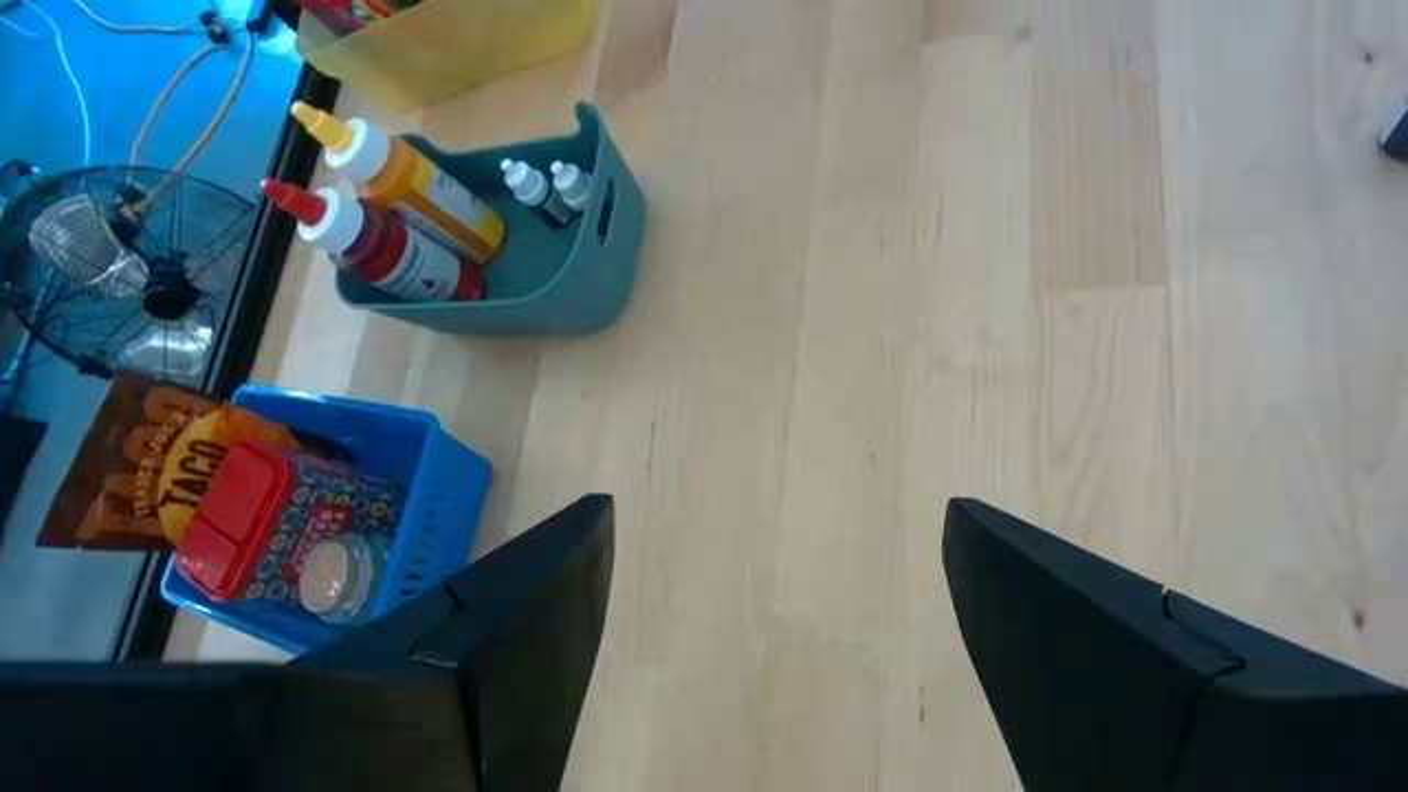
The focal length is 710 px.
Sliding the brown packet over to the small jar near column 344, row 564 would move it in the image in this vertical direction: down.
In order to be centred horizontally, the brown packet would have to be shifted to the right.
